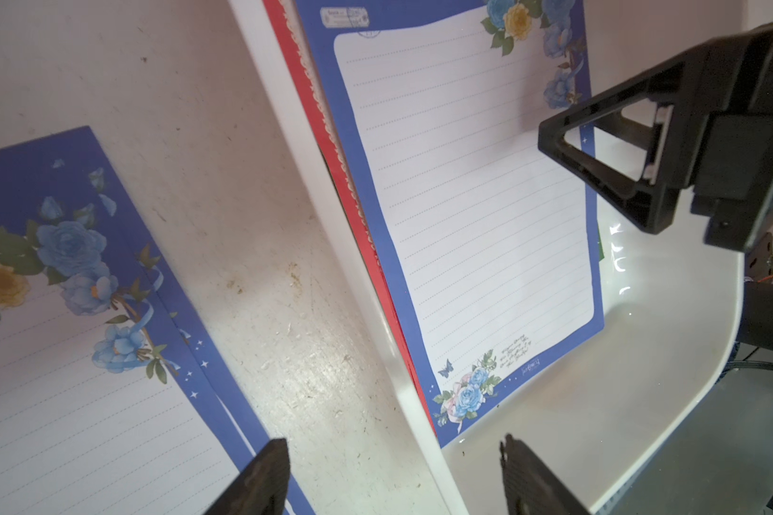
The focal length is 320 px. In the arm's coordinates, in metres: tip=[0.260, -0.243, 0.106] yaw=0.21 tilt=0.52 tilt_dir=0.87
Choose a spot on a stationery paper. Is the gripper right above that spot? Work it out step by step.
Stationery paper: at (99, 430)
Spot straight below the gripper: (325, 350)
Error right in the image ≈ -0.102 m
Error up in the image ≈ -0.020 m
Image right, in the arm's axes = (cos(yaw), sin(yaw)) = (cos(0.21), sin(0.21)) = (0.978, 0.208)
Image up, in the arm's axes = (-sin(yaw), cos(yaw)) = (-0.208, 0.978)
Move = error right × image right + error up × image up = -0.102 × (0.978, 0.208) + (-0.020) × (-0.208, 0.978) = (-0.096, -0.041) m
Goal = tip + move = (0.260, -0.243) + (-0.096, -0.041) = (0.164, -0.284) m
Length of the move = √((-0.096)² + (-0.041)²) = 0.104 m
Lined up (within 0.02 m)? 0.104 ≥ 0.02, so no
